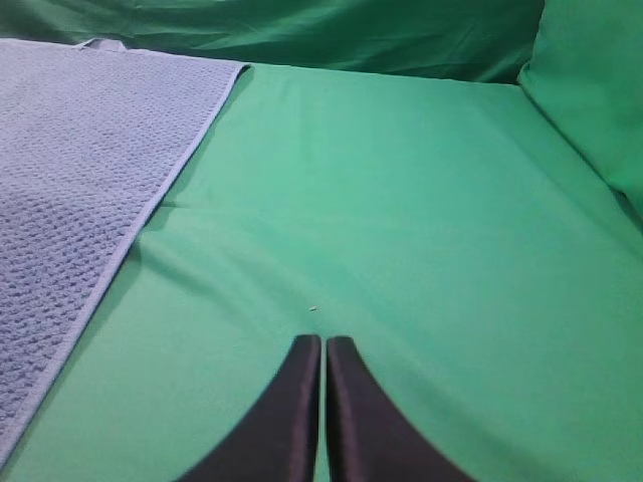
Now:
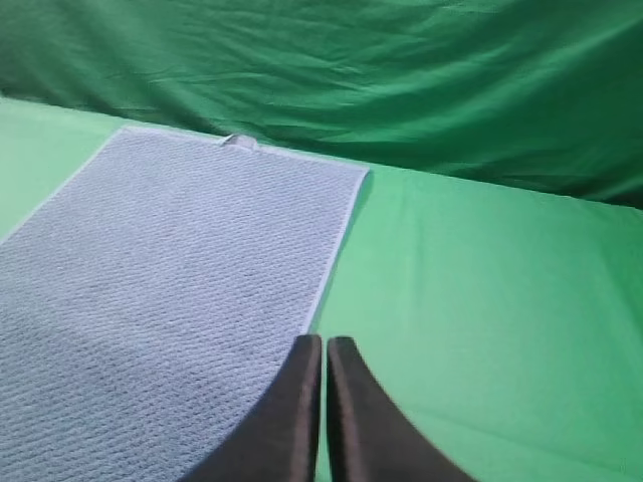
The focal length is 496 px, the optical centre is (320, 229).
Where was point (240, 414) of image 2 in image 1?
[93, 231]
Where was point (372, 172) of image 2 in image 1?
[253, 66]
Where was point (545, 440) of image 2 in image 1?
[445, 230]
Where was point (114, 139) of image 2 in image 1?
out of view
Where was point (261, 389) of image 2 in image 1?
[122, 209]
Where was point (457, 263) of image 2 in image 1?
[344, 121]
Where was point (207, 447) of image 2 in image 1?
[47, 263]
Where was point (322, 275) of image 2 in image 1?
[198, 132]
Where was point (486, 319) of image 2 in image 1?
[377, 156]
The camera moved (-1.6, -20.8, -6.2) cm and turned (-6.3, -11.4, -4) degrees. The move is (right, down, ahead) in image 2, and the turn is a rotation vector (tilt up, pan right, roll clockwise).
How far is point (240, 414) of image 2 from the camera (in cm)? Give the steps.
Same point in image 1: (93, 231)
Lens distortion: small
With the camera's turn undone = (93, 231) rotated by (6.3, 11.4, 4) degrees = (205, 166)
Shift in y = 166 - 414 = -248 px
Pixels from centre = 166 - 229 = -63 px
Depth = (focal length * move down - pixels from centre * move ahead) / shift = (496 * (-20.8) - (-63) * (-6.2)) / (-248) = (-10316.8 - 390.6) / (-248) = -10707.4 / (-248) = 43.2 cm
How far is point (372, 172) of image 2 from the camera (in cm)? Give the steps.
Same point in image 1: (253, 66)
Lens distortion: small
With the camera's turn undone = (253, 66) rotated by (6.3, 11.4, 4) degrees = (365, 3)
Shift in y = 3 - 172 = -169 px
Pixels from centre = 3 - 229 = -226 px
Depth = (focal length * move down - pixels from centre * move ahead) / shift = (496 * (-20.8) - (-226) * (-6.2)) / (-169) = (-10316.8 - 1401.2) / (-169) = -11718 / (-169) = 69.3 cm
